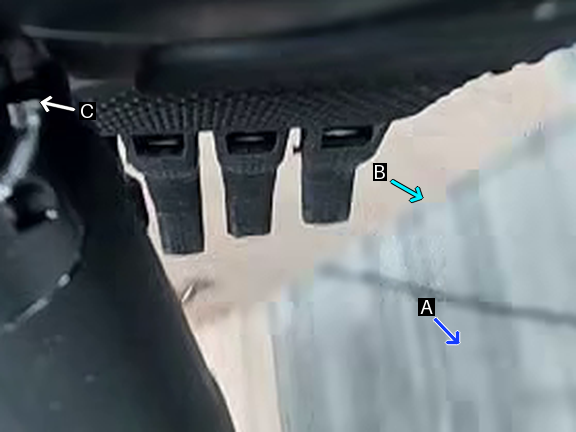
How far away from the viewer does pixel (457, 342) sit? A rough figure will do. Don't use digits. twenty-seven inches
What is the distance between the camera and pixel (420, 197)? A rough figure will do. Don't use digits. twenty-nine inches
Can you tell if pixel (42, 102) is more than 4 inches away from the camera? no
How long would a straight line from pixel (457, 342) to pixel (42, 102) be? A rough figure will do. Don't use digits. twenty-seven inches
